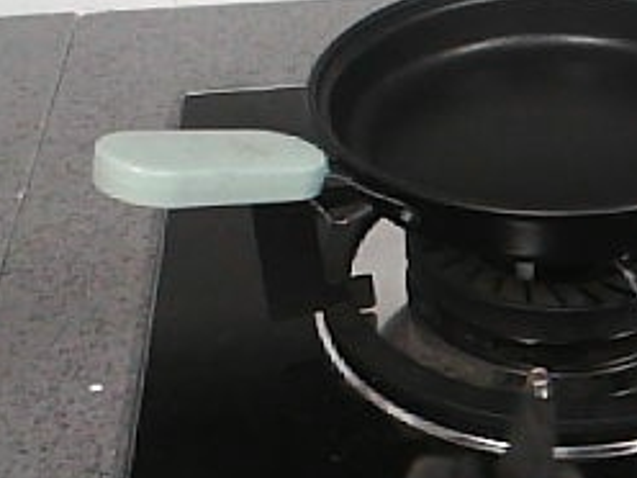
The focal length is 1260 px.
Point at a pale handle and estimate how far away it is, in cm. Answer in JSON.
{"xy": [173, 168], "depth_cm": 31.7}
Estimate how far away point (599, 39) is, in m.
0.477
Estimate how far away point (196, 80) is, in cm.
60.1
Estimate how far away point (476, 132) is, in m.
0.445
